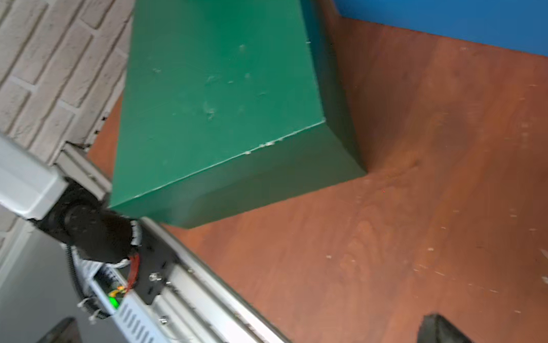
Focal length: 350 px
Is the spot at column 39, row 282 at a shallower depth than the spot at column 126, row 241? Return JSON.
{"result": false}
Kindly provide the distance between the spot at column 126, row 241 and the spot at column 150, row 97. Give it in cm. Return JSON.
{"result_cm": 20.2}
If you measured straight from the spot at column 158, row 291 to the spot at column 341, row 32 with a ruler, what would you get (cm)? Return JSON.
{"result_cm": 39.7}
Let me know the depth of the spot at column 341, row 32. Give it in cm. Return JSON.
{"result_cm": 44.7}
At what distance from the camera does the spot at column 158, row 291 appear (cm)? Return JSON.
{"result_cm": 45.8}
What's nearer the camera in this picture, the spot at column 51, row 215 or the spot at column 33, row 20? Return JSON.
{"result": "spot at column 51, row 215"}
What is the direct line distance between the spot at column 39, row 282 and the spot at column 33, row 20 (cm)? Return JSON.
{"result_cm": 42.8}
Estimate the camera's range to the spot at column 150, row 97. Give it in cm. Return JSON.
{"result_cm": 38.6}
